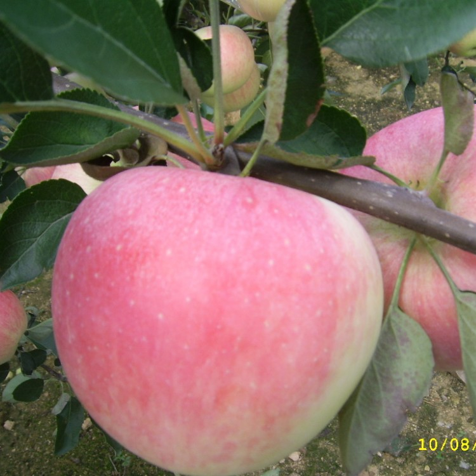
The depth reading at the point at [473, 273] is 31 centimeters.
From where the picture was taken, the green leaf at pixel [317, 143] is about 31 centimeters away.
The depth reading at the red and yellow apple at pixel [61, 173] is 44 centimeters.
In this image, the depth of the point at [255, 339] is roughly 26 centimeters.
